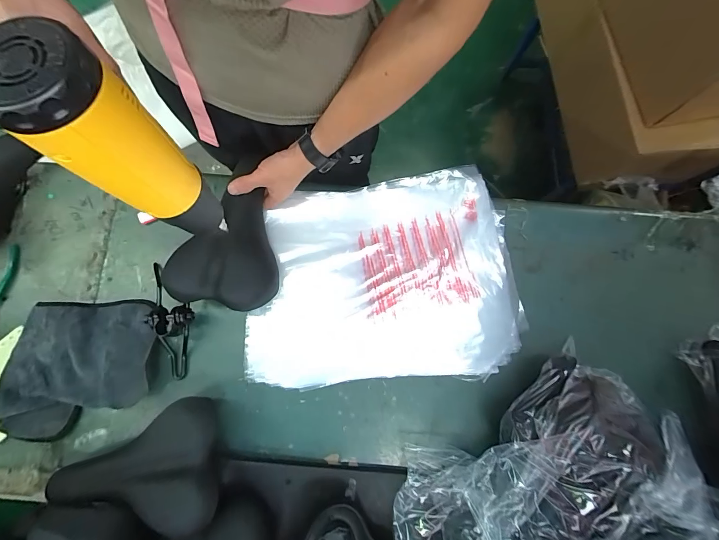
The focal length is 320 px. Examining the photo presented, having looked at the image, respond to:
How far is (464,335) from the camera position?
1.694 ft

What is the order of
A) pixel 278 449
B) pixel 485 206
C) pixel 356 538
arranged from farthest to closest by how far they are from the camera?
pixel 485 206 > pixel 278 449 > pixel 356 538

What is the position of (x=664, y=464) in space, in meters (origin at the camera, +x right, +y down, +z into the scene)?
(0.358, 0.228, 0.372)

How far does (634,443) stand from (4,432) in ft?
2.795

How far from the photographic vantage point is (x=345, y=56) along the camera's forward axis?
0.360 m

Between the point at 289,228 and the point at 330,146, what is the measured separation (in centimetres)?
18.0

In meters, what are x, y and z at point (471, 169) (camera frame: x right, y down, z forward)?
(0.198, -0.177, 0.563)

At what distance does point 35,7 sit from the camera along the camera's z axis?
214 mm

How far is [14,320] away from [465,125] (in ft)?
4.932

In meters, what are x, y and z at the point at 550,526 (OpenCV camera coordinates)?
(0.213, 0.286, 0.355)

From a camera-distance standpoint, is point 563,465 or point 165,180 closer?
point 165,180

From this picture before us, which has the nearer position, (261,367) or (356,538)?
(356,538)

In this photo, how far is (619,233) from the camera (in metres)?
0.548

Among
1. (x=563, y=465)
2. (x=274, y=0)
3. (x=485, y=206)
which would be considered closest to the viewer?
(x=274, y=0)

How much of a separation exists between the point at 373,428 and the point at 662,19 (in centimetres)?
99.5

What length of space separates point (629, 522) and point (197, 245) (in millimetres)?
616

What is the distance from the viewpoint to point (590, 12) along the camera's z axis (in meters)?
0.820

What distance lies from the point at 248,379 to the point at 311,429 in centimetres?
12.6

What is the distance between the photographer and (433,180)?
55.5cm

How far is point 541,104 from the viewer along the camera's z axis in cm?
134.0

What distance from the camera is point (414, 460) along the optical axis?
1.554ft

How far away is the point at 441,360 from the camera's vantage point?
0.513 metres
